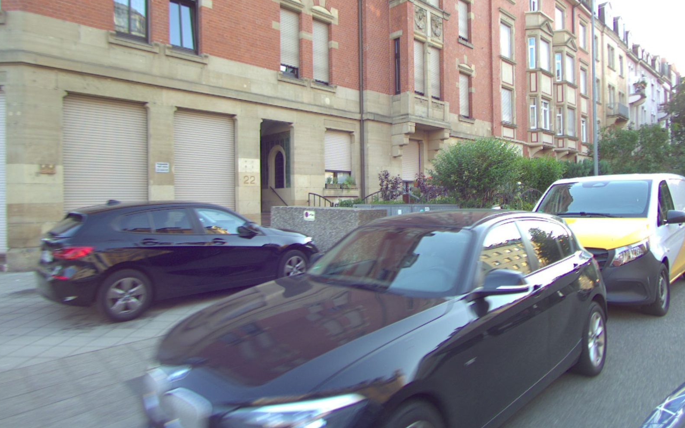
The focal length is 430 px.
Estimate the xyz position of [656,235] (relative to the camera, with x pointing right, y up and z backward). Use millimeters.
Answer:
(3963, -255, -5574)

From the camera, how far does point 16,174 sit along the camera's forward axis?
8695mm

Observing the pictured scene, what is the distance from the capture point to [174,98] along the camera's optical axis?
1088 cm

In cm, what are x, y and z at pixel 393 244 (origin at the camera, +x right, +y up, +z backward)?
(48, -28, -414)

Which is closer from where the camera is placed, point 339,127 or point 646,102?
point 339,127

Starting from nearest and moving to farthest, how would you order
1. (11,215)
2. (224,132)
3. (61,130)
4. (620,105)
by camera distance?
1. (11,215)
2. (61,130)
3. (224,132)
4. (620,105)

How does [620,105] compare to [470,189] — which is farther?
[620,105]

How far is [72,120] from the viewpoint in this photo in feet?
31.1

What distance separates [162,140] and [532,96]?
2317 cm

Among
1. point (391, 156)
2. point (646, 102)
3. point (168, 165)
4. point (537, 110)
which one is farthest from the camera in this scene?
point (646, 102)

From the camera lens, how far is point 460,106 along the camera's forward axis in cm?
2054

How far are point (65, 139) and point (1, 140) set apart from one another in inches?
47.0

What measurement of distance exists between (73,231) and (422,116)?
1364 centimetres

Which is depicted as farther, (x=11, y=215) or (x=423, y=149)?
(x=423, y=149)

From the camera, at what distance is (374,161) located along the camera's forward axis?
52.1ft

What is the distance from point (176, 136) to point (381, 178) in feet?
25.4

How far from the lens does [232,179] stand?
40.6ft

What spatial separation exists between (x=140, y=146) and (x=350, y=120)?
7.37m

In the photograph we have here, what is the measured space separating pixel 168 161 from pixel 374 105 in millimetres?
8053

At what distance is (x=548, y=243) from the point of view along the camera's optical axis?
3952 mm

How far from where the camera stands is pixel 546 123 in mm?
26800

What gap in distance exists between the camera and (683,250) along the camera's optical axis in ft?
21.3

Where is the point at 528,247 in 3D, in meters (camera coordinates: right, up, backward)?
(1.76, -0.30, -4.14)
